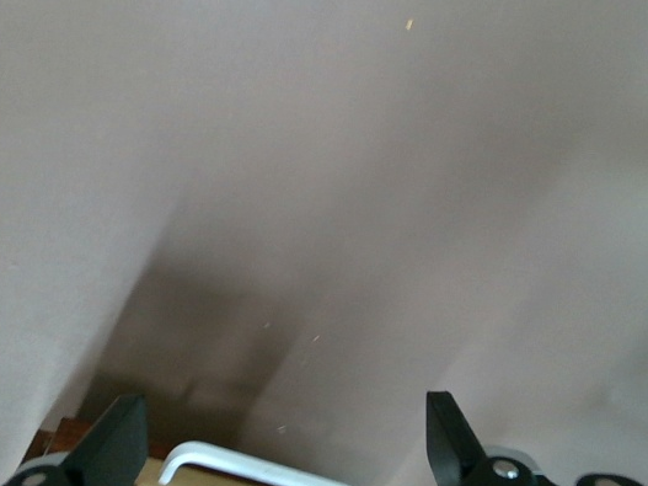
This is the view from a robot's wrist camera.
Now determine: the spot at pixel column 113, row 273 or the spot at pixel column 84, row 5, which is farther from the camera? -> the spot at pixel column 113, row 273
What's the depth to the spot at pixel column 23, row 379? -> 456 millimetres
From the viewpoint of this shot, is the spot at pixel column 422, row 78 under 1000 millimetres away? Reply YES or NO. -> YES
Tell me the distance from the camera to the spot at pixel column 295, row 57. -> 396 millimetres
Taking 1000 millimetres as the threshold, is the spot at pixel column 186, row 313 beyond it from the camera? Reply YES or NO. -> NO
